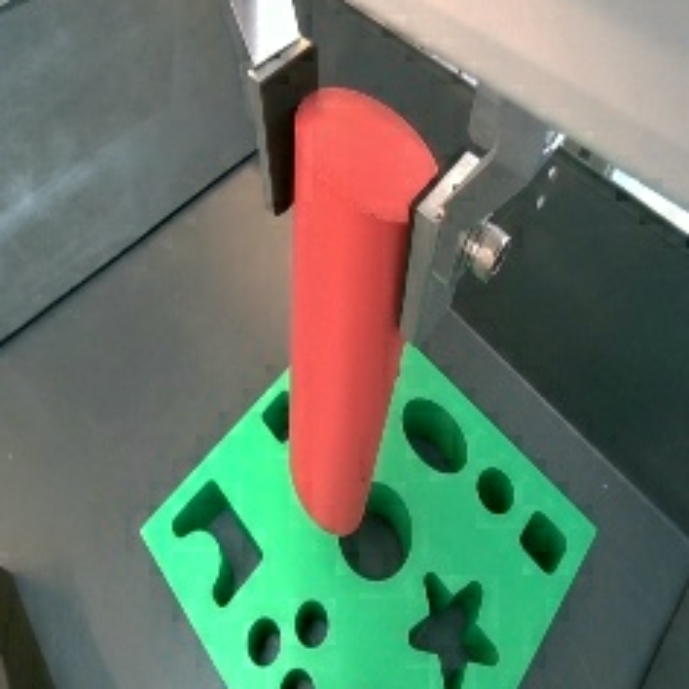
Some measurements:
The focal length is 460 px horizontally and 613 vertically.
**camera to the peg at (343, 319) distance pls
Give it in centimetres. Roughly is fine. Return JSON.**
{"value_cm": 14}

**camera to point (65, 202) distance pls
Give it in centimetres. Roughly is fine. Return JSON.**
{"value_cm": 46}

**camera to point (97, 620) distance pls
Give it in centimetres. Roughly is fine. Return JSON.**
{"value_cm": 34}

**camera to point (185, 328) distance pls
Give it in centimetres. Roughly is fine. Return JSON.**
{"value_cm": 45}

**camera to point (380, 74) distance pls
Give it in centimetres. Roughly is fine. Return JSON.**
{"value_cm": 43}

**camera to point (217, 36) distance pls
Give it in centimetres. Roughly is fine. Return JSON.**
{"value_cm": 53}

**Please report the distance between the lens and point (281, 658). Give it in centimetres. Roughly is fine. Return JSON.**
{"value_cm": 28}

